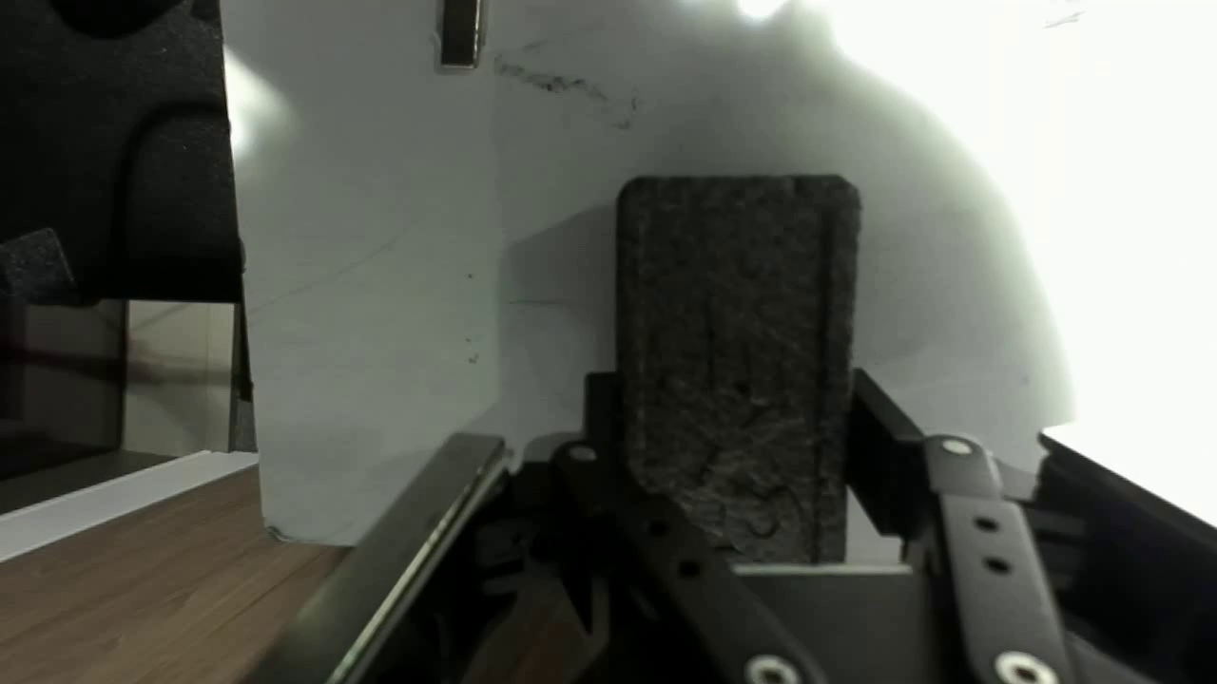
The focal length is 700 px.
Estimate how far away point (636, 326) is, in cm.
15.3
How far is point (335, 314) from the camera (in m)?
0.20
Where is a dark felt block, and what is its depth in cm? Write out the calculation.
Position in the image: (737, 245)
Edge pixels: (735, 551), (739, 178)
Size in pixels = sqrt((739 - 735)^2 + (551 - 178)^2) = 373 px
Physical size ≈ 8.1 cm
Distance from the camera = focal length * physical size / size in pixels = 700 * 8.1 / 373 = 15.2 cm
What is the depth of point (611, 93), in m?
0.18
